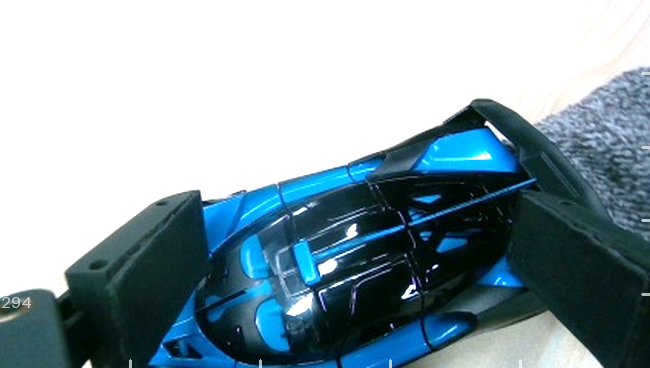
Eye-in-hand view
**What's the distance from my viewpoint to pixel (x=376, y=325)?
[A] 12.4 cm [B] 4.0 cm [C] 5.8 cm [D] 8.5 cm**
[D]

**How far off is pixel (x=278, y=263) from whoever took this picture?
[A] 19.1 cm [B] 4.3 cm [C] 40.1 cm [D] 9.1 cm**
[D]

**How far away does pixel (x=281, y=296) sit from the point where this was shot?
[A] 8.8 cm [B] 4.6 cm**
[A]

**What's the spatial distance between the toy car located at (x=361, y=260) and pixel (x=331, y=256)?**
0.8 cm

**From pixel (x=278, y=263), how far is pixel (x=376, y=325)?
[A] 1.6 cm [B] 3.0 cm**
[B]

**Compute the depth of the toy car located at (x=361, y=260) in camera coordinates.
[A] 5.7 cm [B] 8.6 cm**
[B]

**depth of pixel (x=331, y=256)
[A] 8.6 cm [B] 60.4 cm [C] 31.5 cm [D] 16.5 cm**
[A]

